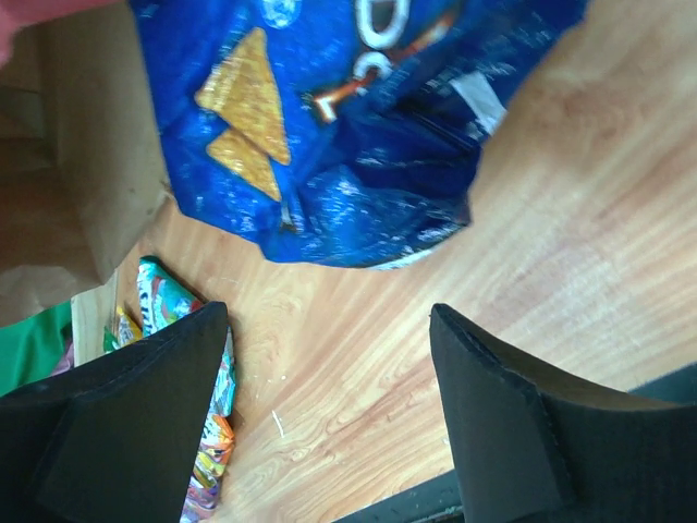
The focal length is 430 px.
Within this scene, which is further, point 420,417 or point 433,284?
point 420,417

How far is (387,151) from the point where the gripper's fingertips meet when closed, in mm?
69

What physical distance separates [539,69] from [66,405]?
20.0cm

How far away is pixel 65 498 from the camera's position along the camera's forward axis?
0.221ft

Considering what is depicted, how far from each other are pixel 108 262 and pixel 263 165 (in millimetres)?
257

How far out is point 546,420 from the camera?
6.6cm

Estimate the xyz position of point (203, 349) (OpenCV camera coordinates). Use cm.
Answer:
(-4.2, 2.7, 12.5)

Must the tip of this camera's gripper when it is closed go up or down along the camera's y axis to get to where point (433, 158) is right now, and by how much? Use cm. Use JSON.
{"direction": "up", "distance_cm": 5.8}

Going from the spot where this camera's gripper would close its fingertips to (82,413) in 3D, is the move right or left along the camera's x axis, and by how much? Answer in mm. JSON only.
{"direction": "left", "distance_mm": 36}

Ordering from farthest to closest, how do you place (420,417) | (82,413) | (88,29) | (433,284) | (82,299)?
(82,299) → (88,29) → (420,417) → (433,284) → (82,413)

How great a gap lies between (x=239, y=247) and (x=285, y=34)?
187 millimetres

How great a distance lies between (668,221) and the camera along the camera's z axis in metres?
0.17

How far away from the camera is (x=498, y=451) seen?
0.281 ft

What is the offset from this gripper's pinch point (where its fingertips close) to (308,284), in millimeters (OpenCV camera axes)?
(-22, 0, 176)

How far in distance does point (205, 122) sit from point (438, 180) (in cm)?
18.5

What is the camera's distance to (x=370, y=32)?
0.20 meters

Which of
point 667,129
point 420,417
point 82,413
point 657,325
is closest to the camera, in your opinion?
point 82,413

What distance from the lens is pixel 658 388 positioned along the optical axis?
0.642ft

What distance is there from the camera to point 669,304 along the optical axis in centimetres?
18.1

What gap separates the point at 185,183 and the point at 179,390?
0.801 ft

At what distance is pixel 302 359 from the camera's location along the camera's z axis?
0.37 meters

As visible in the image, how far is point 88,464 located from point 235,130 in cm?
23.5

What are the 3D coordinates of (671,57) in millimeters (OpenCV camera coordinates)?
(119, -73, 153)

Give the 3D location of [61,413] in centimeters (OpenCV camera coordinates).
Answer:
(-4.3, 2.3, 6.3)

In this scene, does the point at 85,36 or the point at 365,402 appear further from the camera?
the point at 85,36

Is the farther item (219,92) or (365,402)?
(365,402)

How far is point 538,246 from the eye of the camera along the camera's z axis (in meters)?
0.21
